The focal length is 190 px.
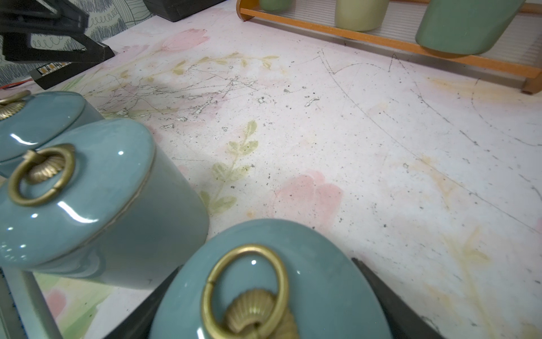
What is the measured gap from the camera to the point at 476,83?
0.729ft

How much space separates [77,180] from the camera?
0.272ft

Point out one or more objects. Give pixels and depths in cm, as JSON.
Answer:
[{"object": "tea canisters", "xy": [111, 205], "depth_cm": 8.2}]

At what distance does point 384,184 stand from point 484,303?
0.085 meters

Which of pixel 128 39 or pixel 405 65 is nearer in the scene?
pixel 405 65

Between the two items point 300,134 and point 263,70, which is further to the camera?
point 263,70

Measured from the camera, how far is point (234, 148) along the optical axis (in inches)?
8.37

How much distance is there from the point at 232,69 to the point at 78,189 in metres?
0.285

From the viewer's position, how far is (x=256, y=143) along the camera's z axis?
21.2cm

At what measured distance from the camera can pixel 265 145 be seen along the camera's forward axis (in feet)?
0.686

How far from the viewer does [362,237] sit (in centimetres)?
14.2

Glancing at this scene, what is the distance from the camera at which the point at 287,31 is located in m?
0.376

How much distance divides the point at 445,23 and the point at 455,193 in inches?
7.12

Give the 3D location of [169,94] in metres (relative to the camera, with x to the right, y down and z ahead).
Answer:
(-0.155, -0.104, 0.297)

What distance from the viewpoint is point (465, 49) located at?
0.207 metres

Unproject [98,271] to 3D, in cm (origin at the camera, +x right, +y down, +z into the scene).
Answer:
(-8.3, 4.9, 9.3)

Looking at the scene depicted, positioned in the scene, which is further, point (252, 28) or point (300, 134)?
point (252, 28)

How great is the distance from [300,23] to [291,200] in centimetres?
31.2
